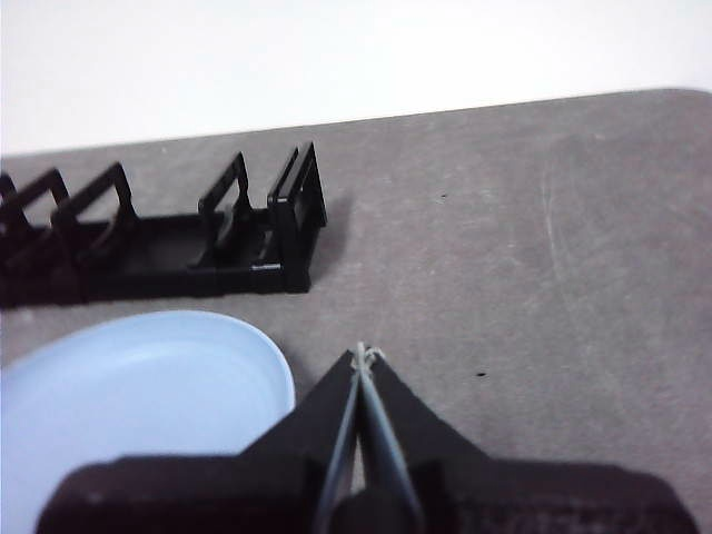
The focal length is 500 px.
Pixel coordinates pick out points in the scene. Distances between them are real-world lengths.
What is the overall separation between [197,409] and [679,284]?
31.9 centimetres

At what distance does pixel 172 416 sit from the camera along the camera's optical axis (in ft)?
0.95

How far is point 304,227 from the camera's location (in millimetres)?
401

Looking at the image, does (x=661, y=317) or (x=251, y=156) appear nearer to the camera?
(x=661, y=317)

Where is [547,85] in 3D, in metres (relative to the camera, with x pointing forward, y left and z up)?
(0.706, -0.256, 0.253)

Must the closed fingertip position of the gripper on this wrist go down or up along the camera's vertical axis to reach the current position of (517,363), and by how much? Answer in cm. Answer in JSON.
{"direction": "down", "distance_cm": 3.2}

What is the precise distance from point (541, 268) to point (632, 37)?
478mm

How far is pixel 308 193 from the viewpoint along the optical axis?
1.387 ft

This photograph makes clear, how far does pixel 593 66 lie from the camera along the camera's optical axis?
68.8cm

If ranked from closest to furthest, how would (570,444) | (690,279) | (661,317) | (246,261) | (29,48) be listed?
(570,444)
(661,317)
(690,279)
(246,261)
(29,48)

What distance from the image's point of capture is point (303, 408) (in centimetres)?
9.5

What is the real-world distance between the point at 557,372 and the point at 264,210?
0.29 metres

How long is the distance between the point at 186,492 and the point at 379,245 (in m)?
0.38

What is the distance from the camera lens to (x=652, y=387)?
26.8cm

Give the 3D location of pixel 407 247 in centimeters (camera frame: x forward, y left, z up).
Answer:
(41.9, -3.6, 1.5)

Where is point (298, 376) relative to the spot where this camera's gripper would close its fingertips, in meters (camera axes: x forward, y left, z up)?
(0.174, 0.041, -0.043)

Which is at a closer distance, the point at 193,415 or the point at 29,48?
the point at 193,415

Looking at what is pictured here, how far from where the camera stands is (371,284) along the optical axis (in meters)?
0.38

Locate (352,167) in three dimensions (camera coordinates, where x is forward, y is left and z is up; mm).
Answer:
(587, 15, 115)

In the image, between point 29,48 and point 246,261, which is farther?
point 29,48

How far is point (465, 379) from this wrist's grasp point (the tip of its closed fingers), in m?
0.17

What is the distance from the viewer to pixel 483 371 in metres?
0.29

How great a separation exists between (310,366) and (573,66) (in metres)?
0.60

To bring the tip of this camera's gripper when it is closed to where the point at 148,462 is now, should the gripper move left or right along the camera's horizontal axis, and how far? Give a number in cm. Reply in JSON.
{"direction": "left", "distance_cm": 2.4}

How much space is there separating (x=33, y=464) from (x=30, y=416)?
0.138ft

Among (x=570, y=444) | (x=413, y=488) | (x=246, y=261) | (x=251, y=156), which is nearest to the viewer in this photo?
(x=413, y=488)

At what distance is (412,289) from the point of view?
36.9 cm
